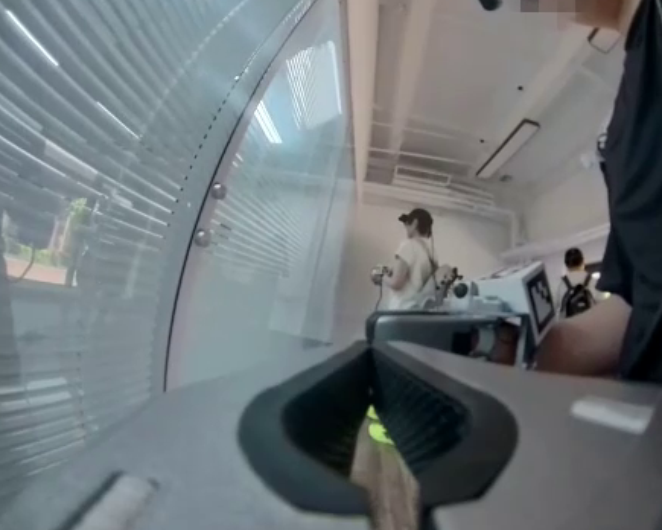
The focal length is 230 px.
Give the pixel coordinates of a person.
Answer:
(413, 262)

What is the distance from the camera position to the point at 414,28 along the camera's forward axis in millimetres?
1425

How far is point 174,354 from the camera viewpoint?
45.0 cm

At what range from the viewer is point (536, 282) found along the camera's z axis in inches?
6.65

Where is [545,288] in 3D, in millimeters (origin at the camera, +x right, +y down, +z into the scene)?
(210, 31, 174)

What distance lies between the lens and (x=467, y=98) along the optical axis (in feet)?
6.628

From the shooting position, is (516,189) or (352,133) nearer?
(352,133)

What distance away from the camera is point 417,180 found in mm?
3322

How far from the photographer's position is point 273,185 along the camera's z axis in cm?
76.4

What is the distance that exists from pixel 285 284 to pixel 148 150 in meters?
0.805

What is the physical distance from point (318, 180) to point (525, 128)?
7.079ft

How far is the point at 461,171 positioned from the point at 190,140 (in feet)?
12.965

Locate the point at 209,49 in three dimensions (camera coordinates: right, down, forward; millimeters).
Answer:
(-262, -421, 320)

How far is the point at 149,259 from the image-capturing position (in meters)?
0.374

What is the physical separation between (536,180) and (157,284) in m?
4.564

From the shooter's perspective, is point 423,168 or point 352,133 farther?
point 423,168

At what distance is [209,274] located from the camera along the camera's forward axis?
54.0cm

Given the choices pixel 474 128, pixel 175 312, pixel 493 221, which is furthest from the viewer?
pixel 493 221
